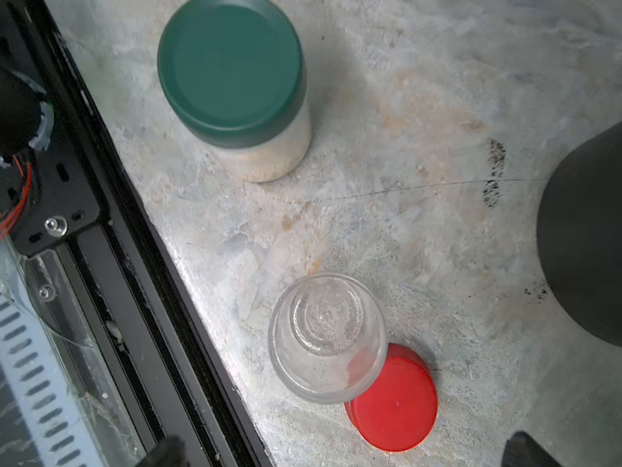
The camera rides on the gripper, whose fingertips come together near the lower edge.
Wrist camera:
Looking through the camera, the green lid at (229,52) is about 21.2 centimetres away.
The side-to-side move that centers the gripper on the green lid at (229,52) is 6.3 centimetres left.
To face the green lid at (229,52) head-on, the arm should shift in its camera frame up.
